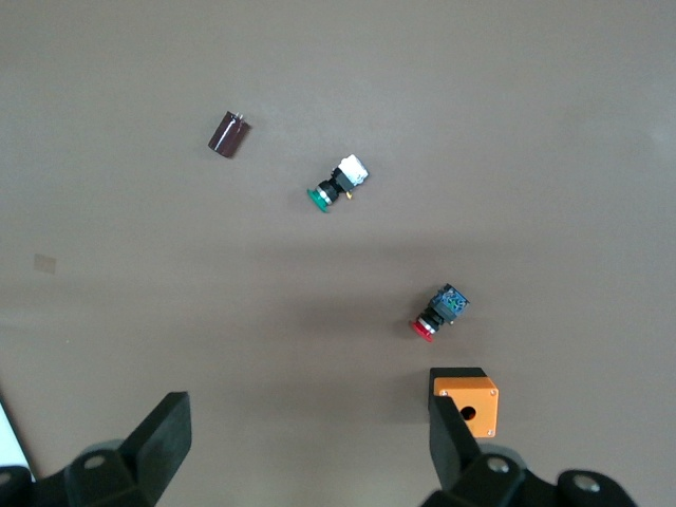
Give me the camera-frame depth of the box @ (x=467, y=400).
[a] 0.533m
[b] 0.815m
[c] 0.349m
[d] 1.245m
[a] 0.533m

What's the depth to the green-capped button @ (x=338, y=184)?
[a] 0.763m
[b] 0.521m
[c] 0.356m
[b] 0.521m

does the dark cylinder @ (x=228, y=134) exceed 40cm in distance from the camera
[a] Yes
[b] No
[a] Yes

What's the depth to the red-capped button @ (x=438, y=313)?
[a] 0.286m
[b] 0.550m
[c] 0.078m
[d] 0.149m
[b] 0.550m

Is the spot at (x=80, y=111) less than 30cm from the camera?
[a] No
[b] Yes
[a] No

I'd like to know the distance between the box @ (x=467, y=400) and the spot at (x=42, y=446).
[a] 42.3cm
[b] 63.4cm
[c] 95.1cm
[b] 63.4cm

